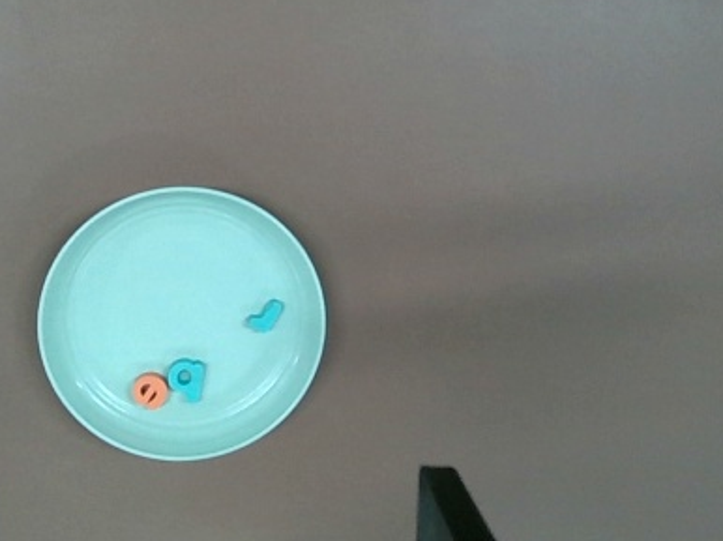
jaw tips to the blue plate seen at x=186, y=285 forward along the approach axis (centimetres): 35.7
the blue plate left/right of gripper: left
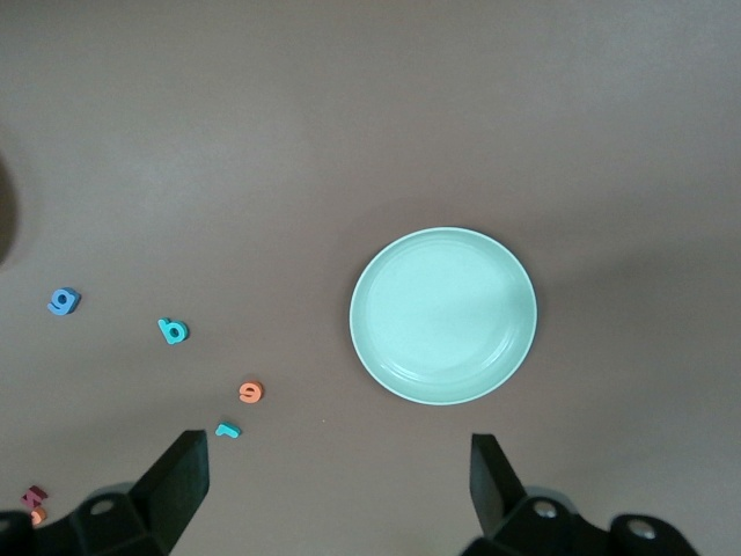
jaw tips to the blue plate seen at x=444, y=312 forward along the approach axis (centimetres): 33.4
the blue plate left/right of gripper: right
